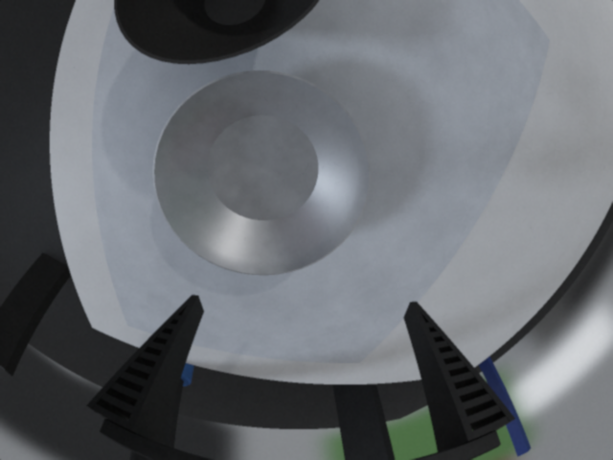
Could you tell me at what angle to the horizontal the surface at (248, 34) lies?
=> About 55°.
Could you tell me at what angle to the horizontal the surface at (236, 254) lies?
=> About 54°.
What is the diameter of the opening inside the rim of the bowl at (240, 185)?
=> About 130 mm.
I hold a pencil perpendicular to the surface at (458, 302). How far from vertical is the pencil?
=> About 0°.
